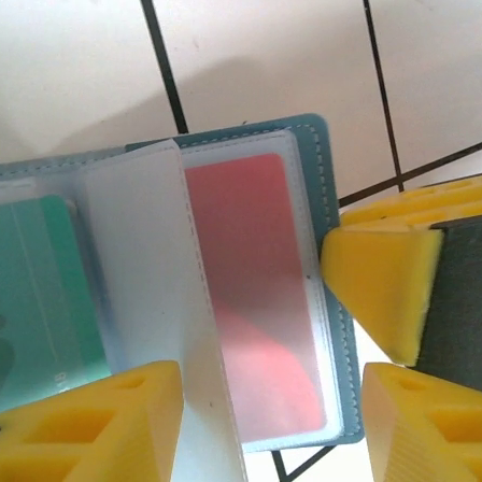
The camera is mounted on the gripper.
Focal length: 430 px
Operator: When the red card seen at (257, 278) is pulled away from the green card seen at (0, 288), which side of the red card seen at (257, 278) goes last, left or right?
Robot: Left.
Operator: To help someone find the green card seen at (0, 288), should I tell them to look left of the red card seen at (257, 278) in the image?
Robot: Yes.
